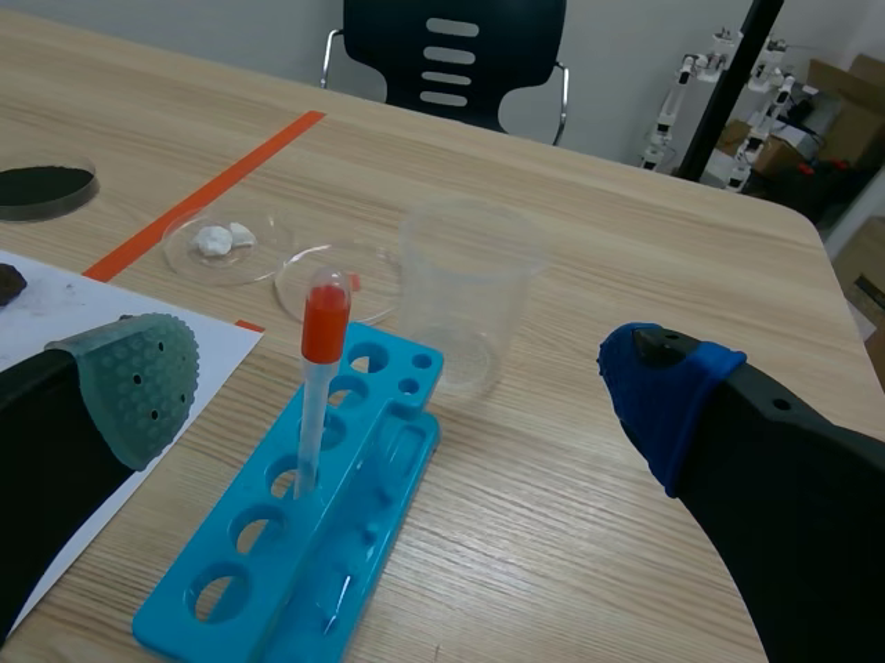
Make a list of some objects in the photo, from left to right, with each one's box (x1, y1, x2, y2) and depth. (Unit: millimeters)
white paper sheet: [0, 250, 261, 630], 333 mm
clear petri dish: [0, 151, 100, 222], 417 mm
dark brown rock: [0, 264, 28, 307], 325 mm
blue test tube rack: [133, 323, 442, 663], 171 mm
clear petri dish: [163, 206, 290, 286], 389 mm
white chunk: [192, 227, 234, 257], 380 mm
white chunk: [230, 222, 257, 249], 393 mm
clear petri dish: [275, 240, 401, 325], 401 mm
plastic tube with red cap: [293, 267, 351, 499], 143 mm
black chair: [321, 0, 568, 145], 1171 mm
clear plastic cup: [400, 200, 545, 395], 318 mm
cardboard box: [716, 120, 805, 178], 1859 mm
cardboard box: [808, 55, 885, 169], 1852 mm

